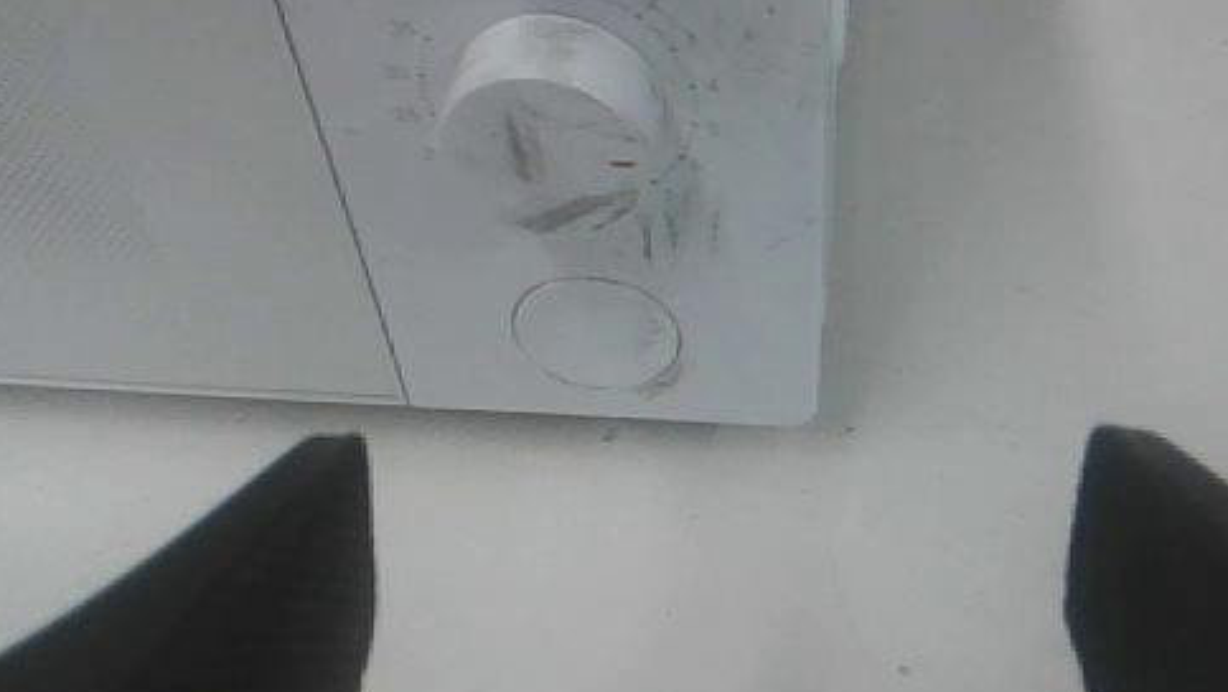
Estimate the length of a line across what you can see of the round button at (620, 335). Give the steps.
Actual span ≈ 3.6 cm
Edges: (511, 327), (681, 340)
Span in pixels = √((681 − 511)² + (340 − 327)²) = 170 px
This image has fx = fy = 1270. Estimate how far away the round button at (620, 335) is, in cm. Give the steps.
Depth = focal length × actual span ÷ span in pixels = 1270 × 3.6 ÷ 170 = 26.9 cm
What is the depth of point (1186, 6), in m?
0.433
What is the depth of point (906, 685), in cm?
25.9
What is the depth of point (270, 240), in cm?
25.7
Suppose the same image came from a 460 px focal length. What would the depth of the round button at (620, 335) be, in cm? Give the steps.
Depth = focal length × actual span ÷ span in pixels = 460 × 3.6 ÷ 170 = 9.7 cm
